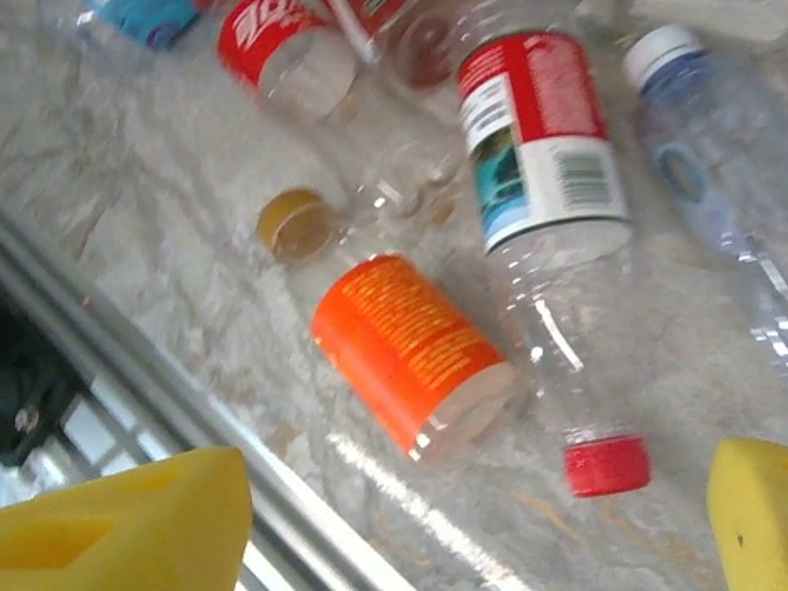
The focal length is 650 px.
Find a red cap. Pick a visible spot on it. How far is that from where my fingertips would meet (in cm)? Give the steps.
Where the fingertips would meet: pixel (478, 474), depth ≈ 9.3 cm
Red cap: pixel (605, 463), depth ≈ 24.0 cm
Forward = object depth − fingertip depth = 24.0 − 9.3 = 14.7 cm
Right of the fingertips ≈ 4.8 cm
Down from the fingertips ≈ 5.1 cm
Distance = √(forward² + right² + down²) = √(14.7² + 4.8² + 5.1²) = 16.3 cm
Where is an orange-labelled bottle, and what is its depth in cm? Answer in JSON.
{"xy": [408, 346], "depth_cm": 26.4}
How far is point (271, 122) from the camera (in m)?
0.40
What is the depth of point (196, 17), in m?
0.44
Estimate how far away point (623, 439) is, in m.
0.24
